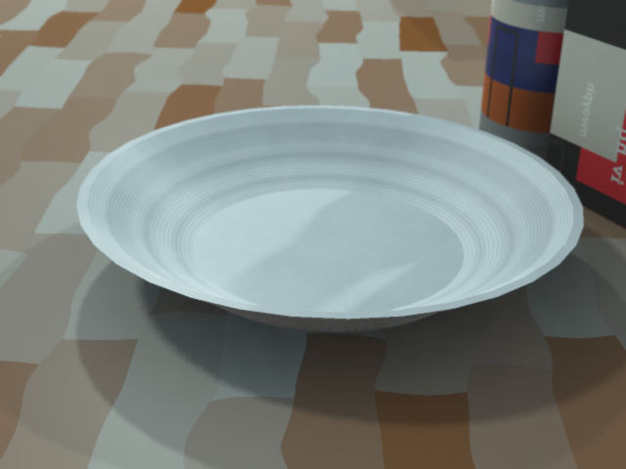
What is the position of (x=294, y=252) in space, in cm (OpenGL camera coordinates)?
(-0.6, -0.6, -31.5)

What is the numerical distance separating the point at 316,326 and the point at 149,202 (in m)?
0.086

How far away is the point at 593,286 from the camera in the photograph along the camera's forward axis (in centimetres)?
30.7

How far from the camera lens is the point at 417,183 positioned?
356mm

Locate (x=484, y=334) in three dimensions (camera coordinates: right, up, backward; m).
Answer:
(0.049, -0.029, -0.281)

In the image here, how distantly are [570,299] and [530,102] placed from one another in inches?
4.29

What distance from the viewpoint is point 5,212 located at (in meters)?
0.346

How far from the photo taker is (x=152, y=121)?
430 mm

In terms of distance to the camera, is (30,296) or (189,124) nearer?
(30,296)

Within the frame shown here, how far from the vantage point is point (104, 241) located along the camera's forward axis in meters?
0.275

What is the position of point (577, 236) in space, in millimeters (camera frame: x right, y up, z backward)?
(77, -1, -284)

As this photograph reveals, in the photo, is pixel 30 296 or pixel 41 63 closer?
pixel 30 296

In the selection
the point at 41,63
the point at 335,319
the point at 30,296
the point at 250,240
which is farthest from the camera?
the point at 41,63

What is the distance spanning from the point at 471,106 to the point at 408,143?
0.101 meters

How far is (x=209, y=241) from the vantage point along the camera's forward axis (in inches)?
12.60

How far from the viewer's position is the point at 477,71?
50.6 cm

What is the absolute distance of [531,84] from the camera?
0.379m

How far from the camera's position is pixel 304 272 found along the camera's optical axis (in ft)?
0.995

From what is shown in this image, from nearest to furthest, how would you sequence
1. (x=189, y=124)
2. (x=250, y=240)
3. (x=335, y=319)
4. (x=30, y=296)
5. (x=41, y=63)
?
1. (x=335, y=319)
2. (x=30, y=296)
3. (x=250, y=240)
4. (x=189, y=124)
5. (x=41, y=63)

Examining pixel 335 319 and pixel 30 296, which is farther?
pixel 30 296

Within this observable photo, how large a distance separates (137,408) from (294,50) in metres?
0.324

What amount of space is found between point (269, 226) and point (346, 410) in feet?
0.325

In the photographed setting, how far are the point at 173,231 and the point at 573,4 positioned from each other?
0.160 meters
